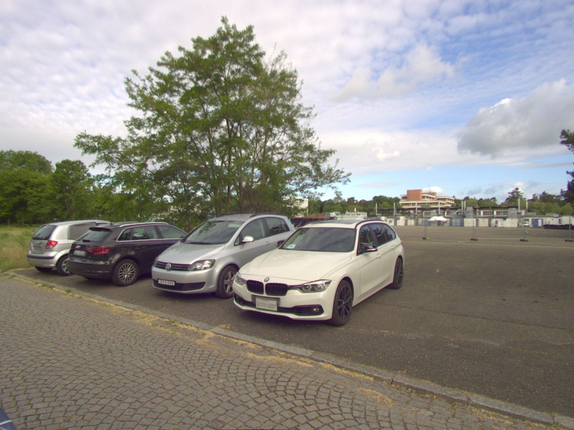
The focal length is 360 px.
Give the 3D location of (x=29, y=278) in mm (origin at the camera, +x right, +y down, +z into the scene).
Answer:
(-7039, 1679, 9262)

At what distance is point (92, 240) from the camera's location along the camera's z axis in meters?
7.72

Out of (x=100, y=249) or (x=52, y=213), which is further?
(x=52, y=213)

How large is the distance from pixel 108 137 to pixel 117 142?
0.44 m

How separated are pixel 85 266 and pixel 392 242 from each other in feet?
21.1

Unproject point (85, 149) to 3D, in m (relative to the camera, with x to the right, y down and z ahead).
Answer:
(-7.94, -2.50, 13.56)

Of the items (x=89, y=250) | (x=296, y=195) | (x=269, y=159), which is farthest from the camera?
(x=296, y=195)

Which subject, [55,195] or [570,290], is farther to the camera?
[55,195]

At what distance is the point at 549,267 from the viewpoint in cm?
976

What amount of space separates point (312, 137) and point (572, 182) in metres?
33.8

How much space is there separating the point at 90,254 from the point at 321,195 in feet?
37.7

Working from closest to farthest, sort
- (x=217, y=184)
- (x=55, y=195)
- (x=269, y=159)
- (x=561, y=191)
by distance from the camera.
(x=217, y=184), (x=269, y=159), (x=561, y=191), (x=55, y=195)

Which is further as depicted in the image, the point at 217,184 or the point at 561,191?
the point at 561,191

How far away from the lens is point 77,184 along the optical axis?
185 ft

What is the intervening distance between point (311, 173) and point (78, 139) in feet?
35.1

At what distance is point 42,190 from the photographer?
62923 millimetres

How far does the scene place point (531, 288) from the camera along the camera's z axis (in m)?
7.42

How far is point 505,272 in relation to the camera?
9.16m

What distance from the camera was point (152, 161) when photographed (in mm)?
13775

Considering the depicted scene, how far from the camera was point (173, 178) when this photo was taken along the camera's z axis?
1550cm

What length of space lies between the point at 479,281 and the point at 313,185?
40.9ft

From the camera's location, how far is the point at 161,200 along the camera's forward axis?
13278 mm

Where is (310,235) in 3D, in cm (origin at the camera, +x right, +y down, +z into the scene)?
(48, 41, 748)
